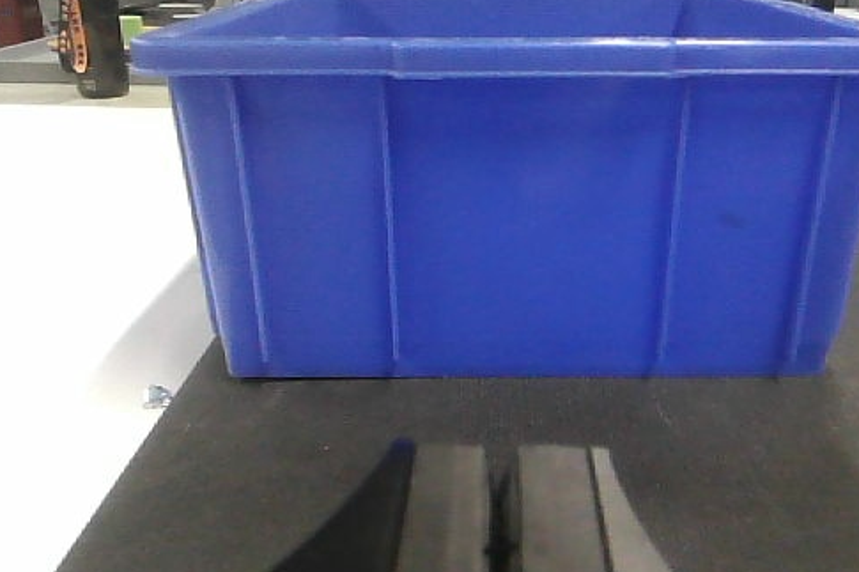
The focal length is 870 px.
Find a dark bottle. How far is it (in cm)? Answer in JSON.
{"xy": [89, 11], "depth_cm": 120.4}
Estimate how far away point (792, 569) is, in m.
0.32
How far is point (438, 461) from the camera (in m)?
0.11
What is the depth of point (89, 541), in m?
0.33
